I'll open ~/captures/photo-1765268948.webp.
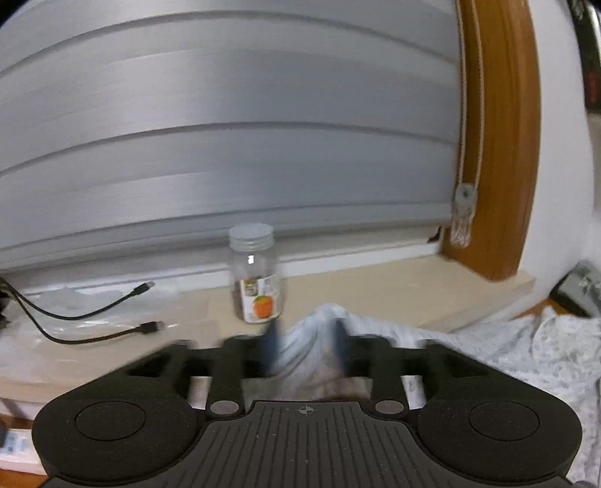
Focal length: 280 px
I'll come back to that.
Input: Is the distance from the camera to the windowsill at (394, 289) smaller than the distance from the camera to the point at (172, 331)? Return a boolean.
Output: false
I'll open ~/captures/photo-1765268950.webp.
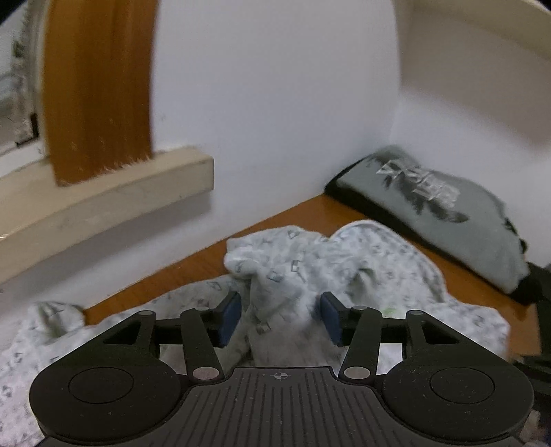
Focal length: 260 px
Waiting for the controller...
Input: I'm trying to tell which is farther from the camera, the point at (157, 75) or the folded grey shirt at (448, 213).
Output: the folded grey shirt at (448, 213)
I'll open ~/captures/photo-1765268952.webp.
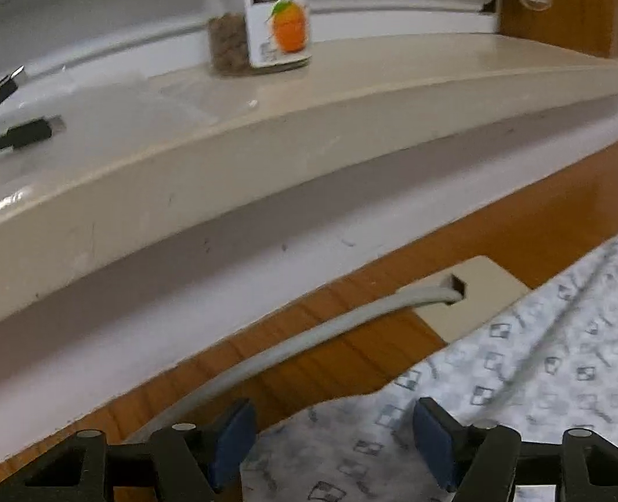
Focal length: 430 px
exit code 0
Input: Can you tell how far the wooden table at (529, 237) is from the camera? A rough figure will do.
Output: about 26 cm
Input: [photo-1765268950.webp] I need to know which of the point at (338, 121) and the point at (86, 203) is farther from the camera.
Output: the point at (338, 121)
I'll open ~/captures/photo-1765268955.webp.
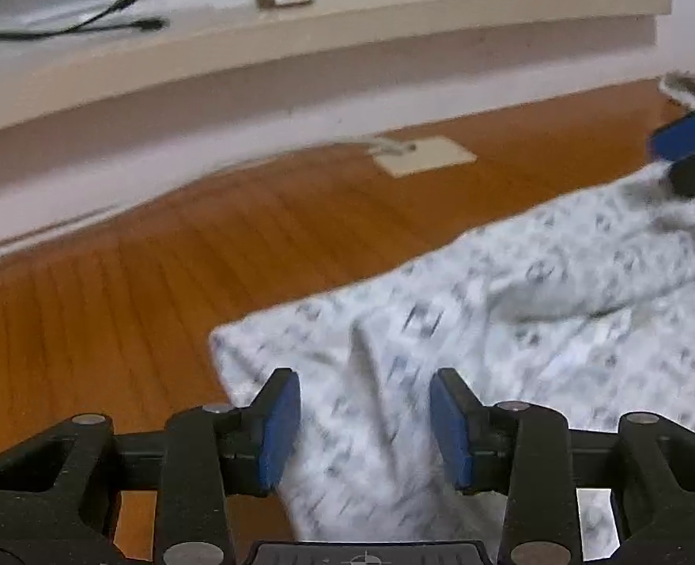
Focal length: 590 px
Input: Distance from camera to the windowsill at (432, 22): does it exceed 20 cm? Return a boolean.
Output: true
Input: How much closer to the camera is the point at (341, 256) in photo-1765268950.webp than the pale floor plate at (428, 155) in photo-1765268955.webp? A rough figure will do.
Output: 25 cm
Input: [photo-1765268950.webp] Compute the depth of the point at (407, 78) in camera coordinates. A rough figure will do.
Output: about 48 cm
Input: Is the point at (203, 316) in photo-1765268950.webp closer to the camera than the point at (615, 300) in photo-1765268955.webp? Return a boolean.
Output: true
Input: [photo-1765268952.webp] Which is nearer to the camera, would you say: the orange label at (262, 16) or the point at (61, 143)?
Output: the point at (61, 143)
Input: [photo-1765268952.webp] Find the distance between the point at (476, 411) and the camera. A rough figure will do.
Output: about 15 cm
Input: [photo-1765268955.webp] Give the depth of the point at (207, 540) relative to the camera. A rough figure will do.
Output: about 7 cm
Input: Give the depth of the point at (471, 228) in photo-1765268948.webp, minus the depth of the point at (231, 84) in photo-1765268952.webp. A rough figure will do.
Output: 17 cm
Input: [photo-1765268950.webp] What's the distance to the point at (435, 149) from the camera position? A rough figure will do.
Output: about 52 cm
